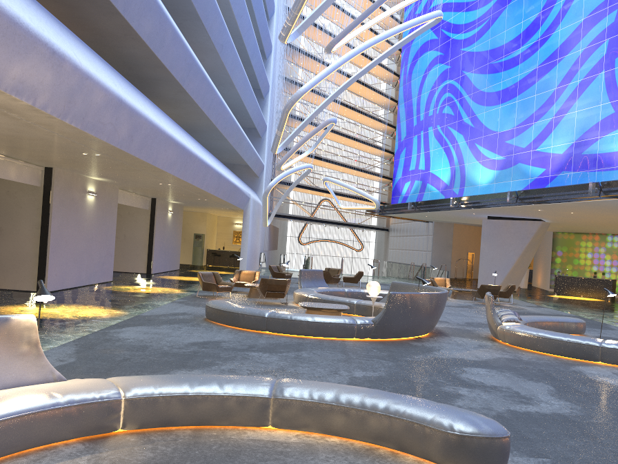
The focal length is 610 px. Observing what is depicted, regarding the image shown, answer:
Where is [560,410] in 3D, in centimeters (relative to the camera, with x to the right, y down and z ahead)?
(304, 216, 730)

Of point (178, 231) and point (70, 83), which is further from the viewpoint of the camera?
point (178, 231)

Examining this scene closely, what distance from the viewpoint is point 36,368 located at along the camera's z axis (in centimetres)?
547

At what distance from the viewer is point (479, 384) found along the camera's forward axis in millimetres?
8521

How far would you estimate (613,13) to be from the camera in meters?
23.7

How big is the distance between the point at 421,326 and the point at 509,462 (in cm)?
727

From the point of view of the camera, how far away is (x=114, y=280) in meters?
22.7

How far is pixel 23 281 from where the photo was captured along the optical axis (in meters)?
16.9

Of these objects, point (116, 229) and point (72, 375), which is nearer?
point (72, 375)

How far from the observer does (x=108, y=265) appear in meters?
21.7

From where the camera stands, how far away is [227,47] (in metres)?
23.3

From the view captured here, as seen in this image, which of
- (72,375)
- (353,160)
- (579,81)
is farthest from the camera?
(353,160)

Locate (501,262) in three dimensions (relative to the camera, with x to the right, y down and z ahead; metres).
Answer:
(10.58, 1.65, 33.48)

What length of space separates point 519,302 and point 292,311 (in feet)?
43.4

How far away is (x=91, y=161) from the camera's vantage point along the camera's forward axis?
14.9 metres

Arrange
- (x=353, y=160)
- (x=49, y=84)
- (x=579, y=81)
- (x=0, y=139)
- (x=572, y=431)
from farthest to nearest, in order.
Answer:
(x=353, y=160) > (x=579, y=81) > (x=0, y=139) > (x=49, y=84) > (x=572, y=431)

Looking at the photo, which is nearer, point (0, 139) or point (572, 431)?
point (572, 431)

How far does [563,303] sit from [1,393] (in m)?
26.0

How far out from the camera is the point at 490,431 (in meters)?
4.93

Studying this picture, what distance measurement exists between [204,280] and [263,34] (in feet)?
72.2

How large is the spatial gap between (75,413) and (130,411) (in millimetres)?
487

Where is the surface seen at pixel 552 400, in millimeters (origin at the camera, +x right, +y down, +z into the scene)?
(3140, 2178, 7794)

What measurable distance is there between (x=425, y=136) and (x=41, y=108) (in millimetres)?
31770
